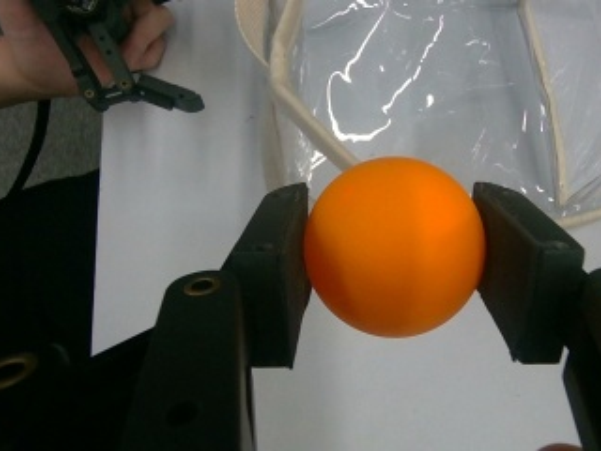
* **the orange ball located at (393, 233) grip opening:** 4.2 centimeters
* **the orange ball located at (393, 233) distance from lens:** 8.8 centimeters
